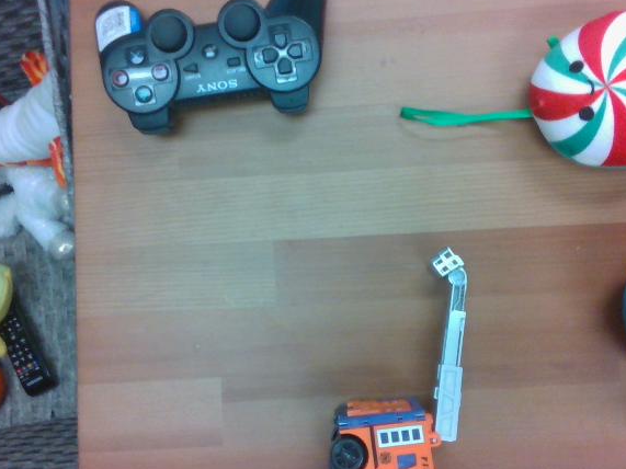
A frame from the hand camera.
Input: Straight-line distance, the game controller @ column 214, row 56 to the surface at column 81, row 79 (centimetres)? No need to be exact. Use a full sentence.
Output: Going straight from the game controller @ column 214, row 56 to the surface at column 81, row 79 covers 12 cm.
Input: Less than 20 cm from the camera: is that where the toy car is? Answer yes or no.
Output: no
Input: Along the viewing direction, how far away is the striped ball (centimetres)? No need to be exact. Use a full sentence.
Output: Along the camera's viewing axis, the striped ball is 41 cm out.
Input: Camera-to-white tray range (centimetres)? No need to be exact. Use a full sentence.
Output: This photo doesn't show any white tray.
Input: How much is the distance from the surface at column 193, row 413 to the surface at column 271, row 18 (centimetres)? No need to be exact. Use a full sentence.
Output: The real-world distance between the surface at column 193, row 413 and the surface at column 271, row 18 is approximately 27 cm.
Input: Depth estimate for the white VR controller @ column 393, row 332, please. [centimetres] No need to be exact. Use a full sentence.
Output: I don't see the white VR controller anywhere in the frame.
